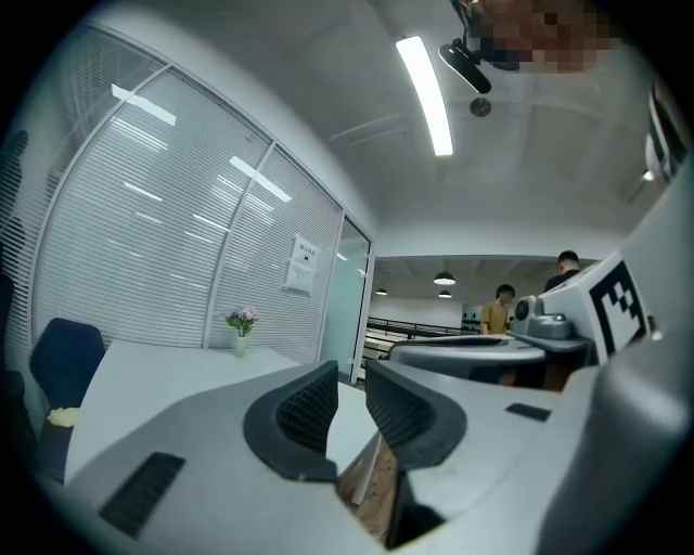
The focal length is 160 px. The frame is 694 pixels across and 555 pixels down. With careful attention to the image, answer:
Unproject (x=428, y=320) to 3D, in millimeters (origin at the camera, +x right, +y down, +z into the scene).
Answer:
(2218, 1134, 4134)

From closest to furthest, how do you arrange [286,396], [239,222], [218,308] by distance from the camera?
1. [286,396]
2. [218,308]
3. [239,222]

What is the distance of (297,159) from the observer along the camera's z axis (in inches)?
50.35

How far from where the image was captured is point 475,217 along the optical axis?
6.647 ft

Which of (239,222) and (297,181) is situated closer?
(239,222)

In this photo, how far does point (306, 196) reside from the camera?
4.779ft

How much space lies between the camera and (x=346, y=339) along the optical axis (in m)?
2.220

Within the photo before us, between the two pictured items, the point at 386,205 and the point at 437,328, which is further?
the point at 437,328

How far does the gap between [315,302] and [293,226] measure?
767 millimetres

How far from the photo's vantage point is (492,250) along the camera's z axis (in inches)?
70.62

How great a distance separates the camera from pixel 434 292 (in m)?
4.204

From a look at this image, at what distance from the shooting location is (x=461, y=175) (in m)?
2.249

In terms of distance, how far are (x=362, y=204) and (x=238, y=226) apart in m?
1.903

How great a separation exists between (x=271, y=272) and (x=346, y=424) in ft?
3.614

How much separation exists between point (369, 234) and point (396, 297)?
2.545 meters

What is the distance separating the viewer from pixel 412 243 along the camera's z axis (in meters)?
2.490

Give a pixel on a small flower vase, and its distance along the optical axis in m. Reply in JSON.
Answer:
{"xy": [241, 326], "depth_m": 0.839}

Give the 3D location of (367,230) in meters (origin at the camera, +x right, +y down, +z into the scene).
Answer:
(0.300, -0.775, 2.502)
